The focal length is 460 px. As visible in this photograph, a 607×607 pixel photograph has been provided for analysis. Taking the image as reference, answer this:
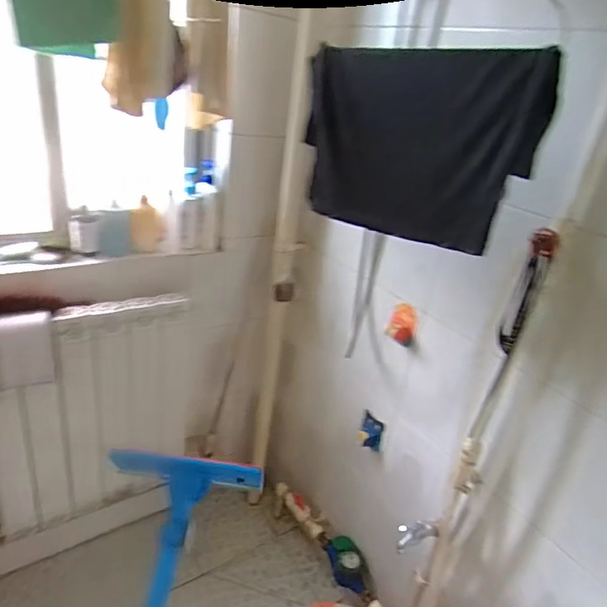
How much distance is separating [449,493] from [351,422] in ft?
1.360

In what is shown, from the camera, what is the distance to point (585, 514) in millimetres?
906

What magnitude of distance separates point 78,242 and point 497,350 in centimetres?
104.9

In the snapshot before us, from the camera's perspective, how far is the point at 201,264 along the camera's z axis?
140.0 cm

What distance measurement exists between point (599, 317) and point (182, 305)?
3.186 feet

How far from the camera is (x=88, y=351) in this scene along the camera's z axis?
1180 mm

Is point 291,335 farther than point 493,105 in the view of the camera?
Yes

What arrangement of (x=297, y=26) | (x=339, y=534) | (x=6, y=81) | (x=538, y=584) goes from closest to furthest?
1. (x=538, y=584)
2. (x=297, y=26)
3. (x=6, y=81)
4. (x=339, y=534)

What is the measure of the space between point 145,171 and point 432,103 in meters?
0.784

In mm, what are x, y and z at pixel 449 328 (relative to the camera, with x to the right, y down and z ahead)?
(327, 57, 1039)

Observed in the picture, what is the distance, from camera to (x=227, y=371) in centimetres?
156.2

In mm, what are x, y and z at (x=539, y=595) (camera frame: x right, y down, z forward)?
(513, 635, 1006)

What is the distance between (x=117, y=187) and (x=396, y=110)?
0.770 meters

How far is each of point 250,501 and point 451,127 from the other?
1541mm

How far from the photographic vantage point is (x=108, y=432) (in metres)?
1.319

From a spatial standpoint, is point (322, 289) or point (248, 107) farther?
point (322, 289)

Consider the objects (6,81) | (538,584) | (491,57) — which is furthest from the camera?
(6,81)

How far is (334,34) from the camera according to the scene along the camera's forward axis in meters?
1.198

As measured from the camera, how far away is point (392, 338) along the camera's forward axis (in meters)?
1.175

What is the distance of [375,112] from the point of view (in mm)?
848

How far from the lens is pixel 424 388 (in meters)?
1.128

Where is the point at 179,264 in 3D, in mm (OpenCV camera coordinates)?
(-365, -116, 1367)

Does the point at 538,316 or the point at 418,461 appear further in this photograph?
the point at 418,461
